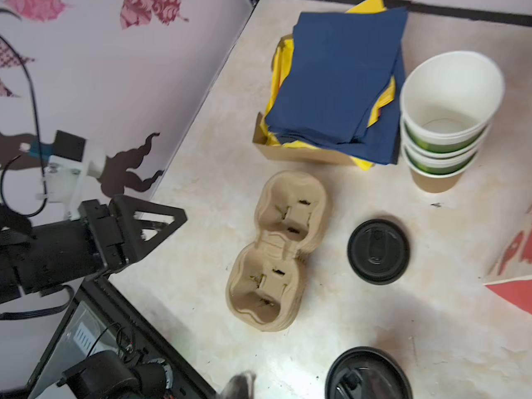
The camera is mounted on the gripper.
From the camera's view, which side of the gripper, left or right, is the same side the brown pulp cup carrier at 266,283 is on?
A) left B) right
A

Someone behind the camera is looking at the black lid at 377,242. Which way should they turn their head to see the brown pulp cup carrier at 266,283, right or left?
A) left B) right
A

